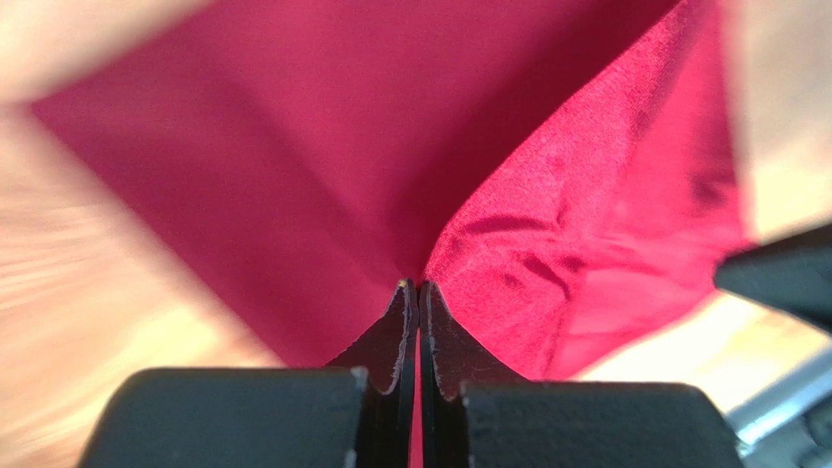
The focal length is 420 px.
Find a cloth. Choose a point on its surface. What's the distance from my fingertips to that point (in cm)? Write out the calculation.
Where the fingertips would meet: at (419, 292), depth ≈ 14.9 cm
Cloth: at (342, 142), depth ≈ 15.9 cm
Forward = object depth − fingertip depth = 15.9 − 14.9 = 1.0 cm
Right of the fingertips ≈ -2.9 cm
Down from the fingertips ≈ -5.5 cm
Straight-line distance = √(forward² + right² + down²) = √(1.0² + (-2.9)² + (-5.5)²) = 6.3 cm
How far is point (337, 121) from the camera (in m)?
0.156
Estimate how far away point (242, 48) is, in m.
0.139
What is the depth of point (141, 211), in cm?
15.3
